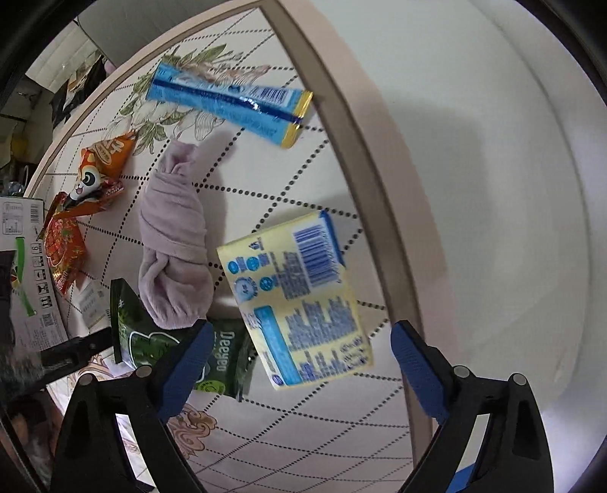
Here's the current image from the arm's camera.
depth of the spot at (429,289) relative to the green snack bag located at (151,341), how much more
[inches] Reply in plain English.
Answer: 0.9 inches.
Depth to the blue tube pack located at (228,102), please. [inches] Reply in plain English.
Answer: Depth: 5.1 inches.
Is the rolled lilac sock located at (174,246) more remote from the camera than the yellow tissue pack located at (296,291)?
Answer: yes
